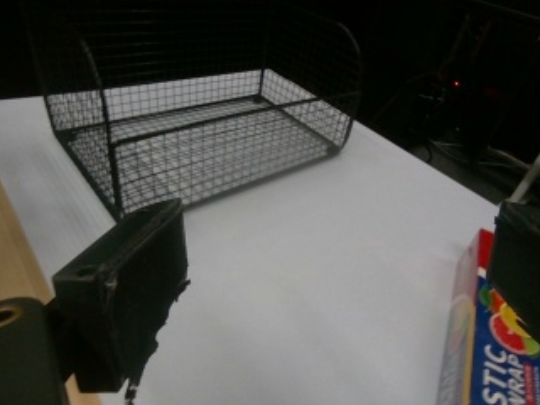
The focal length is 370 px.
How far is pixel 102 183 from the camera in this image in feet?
1.304

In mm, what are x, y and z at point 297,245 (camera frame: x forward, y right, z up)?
(379, 30, -44)

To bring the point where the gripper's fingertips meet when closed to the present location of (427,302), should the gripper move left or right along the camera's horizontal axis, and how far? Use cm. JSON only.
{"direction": "right", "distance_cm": 13.4}

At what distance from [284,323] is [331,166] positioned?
26.0 centimetres

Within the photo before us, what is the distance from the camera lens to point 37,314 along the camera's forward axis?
0.062 m

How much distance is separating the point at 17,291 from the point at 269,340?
0.201 metres

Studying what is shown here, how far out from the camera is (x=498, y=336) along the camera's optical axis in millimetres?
256

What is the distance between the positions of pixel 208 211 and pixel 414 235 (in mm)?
236

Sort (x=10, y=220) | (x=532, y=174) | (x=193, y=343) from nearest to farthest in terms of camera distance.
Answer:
(x=193, y=343) < (x=10, y=220) < (x=532, y=174)

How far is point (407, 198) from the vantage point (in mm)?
469

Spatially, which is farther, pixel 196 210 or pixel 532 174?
pixel 532 174

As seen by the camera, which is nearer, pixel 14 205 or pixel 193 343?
pixel 193 343

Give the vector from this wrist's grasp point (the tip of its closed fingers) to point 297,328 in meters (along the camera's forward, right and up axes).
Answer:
(0.192, 0.006, -0.098)

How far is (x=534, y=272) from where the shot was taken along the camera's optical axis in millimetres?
72

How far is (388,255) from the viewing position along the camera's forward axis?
15.11 inches

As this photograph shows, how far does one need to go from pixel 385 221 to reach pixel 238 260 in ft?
0.606

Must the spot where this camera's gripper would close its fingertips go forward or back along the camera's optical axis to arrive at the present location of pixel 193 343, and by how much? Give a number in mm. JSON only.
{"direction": "forward", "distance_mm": 173}

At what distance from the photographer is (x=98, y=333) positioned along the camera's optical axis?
65mm

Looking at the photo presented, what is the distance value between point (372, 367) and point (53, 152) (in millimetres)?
413

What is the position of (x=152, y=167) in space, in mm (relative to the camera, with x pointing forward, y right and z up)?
(445, -137, 41)

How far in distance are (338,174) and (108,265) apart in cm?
44.6

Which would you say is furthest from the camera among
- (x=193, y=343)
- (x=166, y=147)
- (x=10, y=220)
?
(x=166, y=147)

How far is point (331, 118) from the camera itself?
58.4 cm

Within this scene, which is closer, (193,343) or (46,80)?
(193,343)

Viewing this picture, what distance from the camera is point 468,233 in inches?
16.92

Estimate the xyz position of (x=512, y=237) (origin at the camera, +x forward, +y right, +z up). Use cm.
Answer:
(7.8, 5.5, -0.8)

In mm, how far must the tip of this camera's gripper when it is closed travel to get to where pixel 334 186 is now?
366
